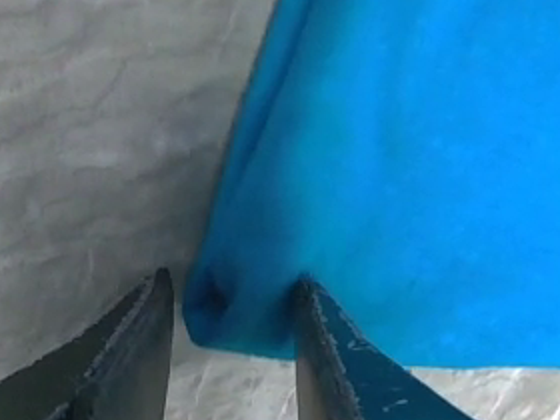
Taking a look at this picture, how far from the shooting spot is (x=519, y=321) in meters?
0.204

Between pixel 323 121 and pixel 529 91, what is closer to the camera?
pixel 323 121

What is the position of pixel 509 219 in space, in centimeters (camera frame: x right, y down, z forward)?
(5.4, 0.2, 18.6)

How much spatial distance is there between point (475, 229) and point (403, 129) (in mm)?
37

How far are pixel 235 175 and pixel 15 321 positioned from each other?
0.048 m

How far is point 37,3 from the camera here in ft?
0.391

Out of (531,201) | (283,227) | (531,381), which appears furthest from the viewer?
(531,381)

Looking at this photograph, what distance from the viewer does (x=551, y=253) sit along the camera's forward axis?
0.649ft

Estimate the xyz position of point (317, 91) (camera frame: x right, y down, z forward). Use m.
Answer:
(0.007, -0.022, 0.145)

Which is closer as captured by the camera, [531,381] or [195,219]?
[195,219]

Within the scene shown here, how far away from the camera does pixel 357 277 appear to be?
0.172 m

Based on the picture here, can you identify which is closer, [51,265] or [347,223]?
[51,265]

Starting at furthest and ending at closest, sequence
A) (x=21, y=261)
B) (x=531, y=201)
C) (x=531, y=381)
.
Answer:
(x=531, y=381) → (x=531, y=201) → (x=21, y=261)

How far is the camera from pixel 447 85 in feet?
0.526

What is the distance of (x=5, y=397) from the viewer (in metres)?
0.088

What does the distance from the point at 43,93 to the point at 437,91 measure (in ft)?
0.256

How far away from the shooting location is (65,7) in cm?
12.1

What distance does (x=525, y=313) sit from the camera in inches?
8.04

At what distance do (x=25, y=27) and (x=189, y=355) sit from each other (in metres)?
0.075

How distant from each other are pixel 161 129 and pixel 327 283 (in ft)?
0.173

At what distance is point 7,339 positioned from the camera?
141 mm

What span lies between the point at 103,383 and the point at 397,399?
3.4 centimetres

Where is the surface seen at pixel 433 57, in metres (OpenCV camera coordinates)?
(0.030, -0.030, 0.155)
